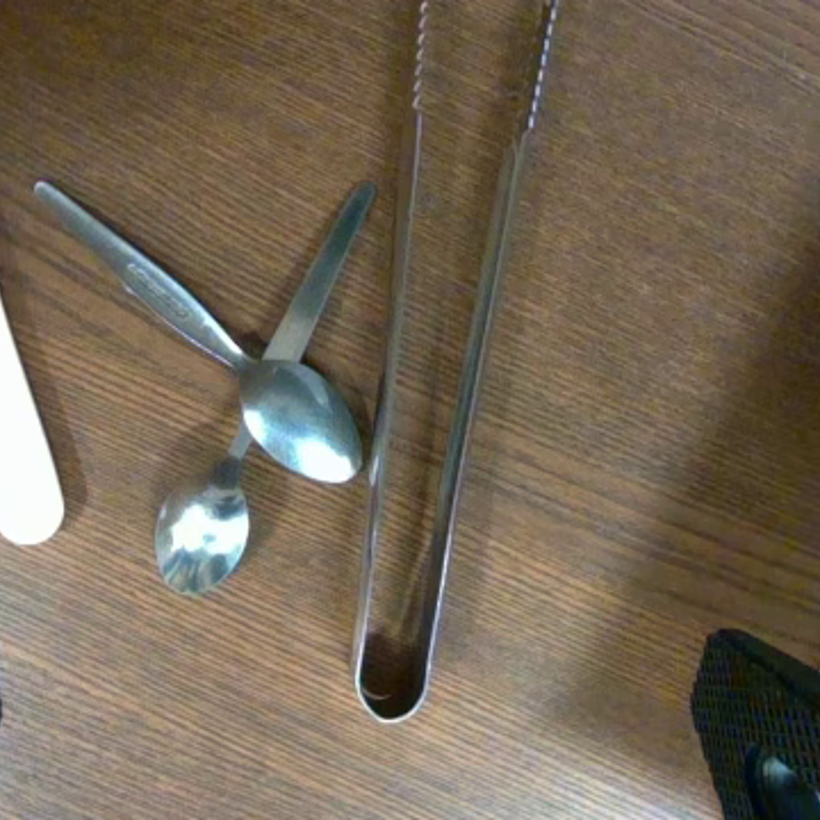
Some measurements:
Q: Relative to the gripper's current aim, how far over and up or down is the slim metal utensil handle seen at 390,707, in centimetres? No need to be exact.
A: right 1 / down 11
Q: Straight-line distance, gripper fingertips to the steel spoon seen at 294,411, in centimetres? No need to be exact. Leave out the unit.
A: 13
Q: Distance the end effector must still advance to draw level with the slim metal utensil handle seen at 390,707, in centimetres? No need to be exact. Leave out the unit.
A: 10
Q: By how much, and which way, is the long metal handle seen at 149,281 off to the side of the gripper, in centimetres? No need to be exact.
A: left 6
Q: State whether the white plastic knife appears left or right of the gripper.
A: left
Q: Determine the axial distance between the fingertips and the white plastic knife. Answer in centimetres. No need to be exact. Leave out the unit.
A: 12
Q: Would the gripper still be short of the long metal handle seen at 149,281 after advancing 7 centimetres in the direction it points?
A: Yes
